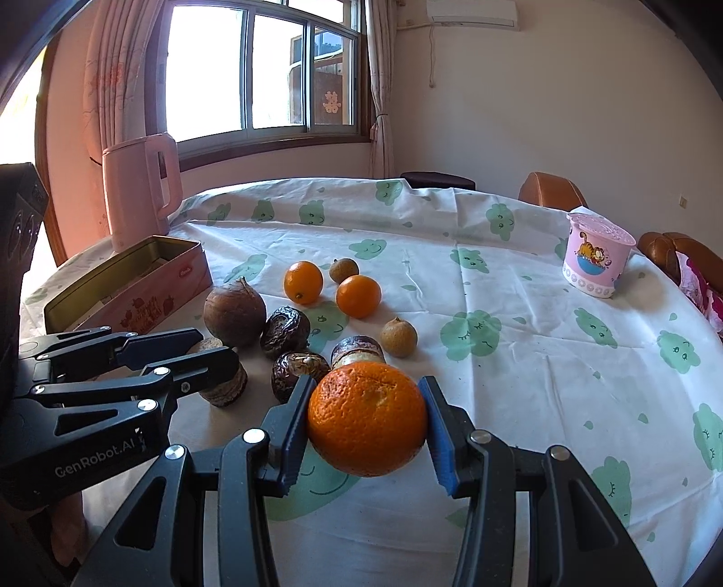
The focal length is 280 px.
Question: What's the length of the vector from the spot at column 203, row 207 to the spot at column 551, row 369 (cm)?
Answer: 58.3 cm

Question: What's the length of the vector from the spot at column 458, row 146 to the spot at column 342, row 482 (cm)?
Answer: 253.8 cm

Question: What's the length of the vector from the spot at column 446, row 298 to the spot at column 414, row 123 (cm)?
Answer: 249.3 cm

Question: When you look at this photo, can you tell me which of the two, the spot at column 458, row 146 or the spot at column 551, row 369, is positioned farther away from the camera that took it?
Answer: the spot at column 458, row 146

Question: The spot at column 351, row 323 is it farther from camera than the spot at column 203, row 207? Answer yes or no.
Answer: no

